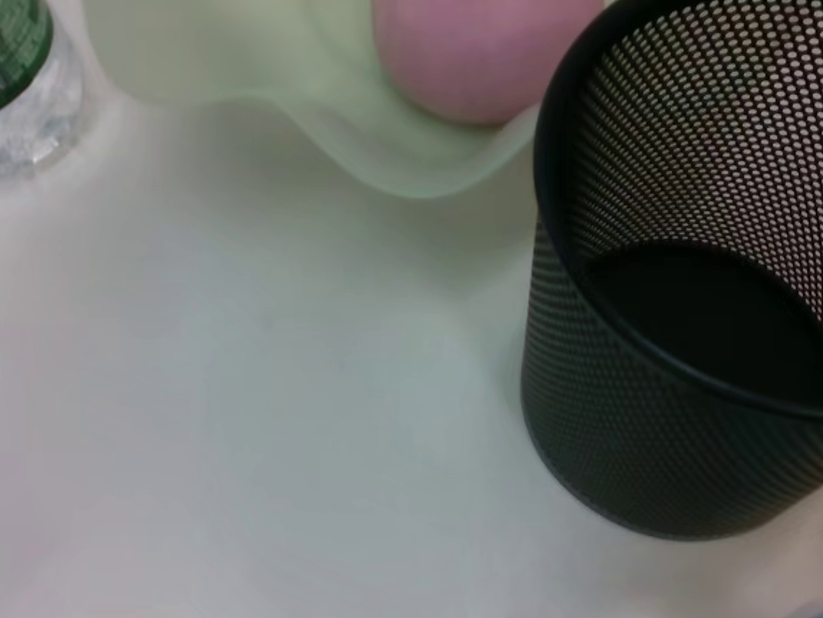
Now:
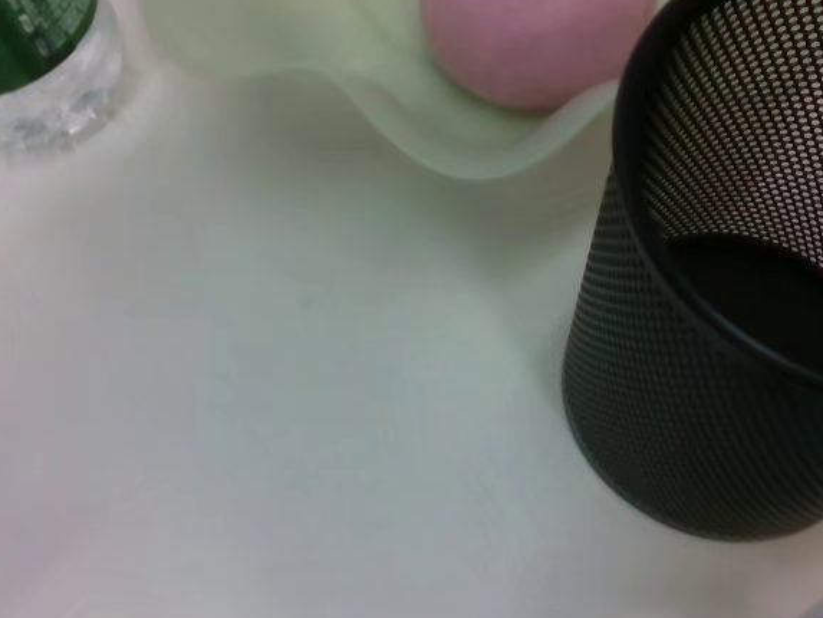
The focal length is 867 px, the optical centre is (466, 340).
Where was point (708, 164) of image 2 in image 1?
[651, 175]
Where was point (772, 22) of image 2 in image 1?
[695, 39]
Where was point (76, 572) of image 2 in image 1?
[49, 596]
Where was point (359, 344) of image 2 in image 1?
[323, 360]
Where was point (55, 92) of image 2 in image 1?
[18, 121]
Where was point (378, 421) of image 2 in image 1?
[342, 436]
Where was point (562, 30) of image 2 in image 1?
[508, 47]
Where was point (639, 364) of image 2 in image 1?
[579, 374]
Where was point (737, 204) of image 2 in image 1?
[684, 211]
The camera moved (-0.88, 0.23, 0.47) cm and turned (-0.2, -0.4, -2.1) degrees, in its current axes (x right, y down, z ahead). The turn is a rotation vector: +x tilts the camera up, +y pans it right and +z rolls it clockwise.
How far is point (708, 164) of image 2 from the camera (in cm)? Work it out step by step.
Match in image 1: (651, 175)
Lens distortion: small
With the camera's turn undone = (651, 175) rotated by (0.2, 0.4, 2.1) degrees = (663, 179)
Shift in x = 663 - 708 = -45 px
Pixels from centre = 663 - 466 = 197 px
Depth = (focal length · move right - pixels from centre · move ahead) / shift = (867 · (-0.88) - 197 · 0.47) / (-45) = (-762.96 - 92.59) / (-45) = -855.55 / (-45) = 19.0 cm
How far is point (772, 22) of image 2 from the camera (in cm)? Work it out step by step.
Match in image 1: (695, 39)
Lens distortion: small
With the camera's turn undone = (695, 39) rotated by (0.2, 0.4, 2.1) degrees = (713, 44)
Shift in x = 713 - 772 = -59 px
Pixels from centre = 713 - 466 = 247 px
Depth = (focal length · move right - pixels from centre · move ahead) / shift = (867 · (-0.88) - 247 · 0.47) / (-59) = (-762.96 - 116.09) / (-59) = -879.05 / (-59) = 14.9 cm
